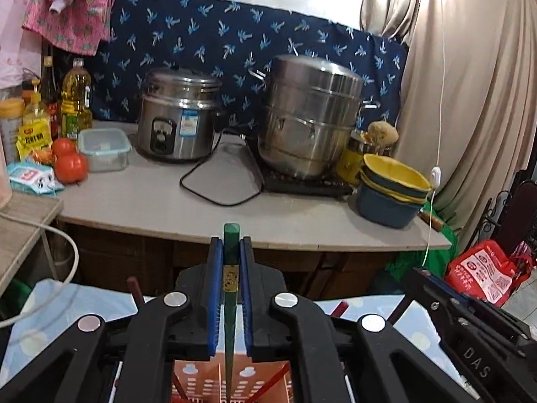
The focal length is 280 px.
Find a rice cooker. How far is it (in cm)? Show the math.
Position in the image: (180, 116)
Edges: (172, 163), (183, 70)
Apparent span = √((183 - 172)² + (163 - 70)²) = 94 px
Physical span ≈ 26.4 cm
Depth = focal length × physical span / apparent span = 280 × 26.4 / 94 = 78.6 cm
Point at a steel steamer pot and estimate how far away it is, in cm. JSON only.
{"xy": [310, 112], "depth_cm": 68.0}
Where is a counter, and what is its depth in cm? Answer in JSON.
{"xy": [162, 204], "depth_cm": 62.0}
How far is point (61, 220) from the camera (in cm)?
50.8
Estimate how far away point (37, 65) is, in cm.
75.0
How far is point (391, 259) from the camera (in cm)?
79.2
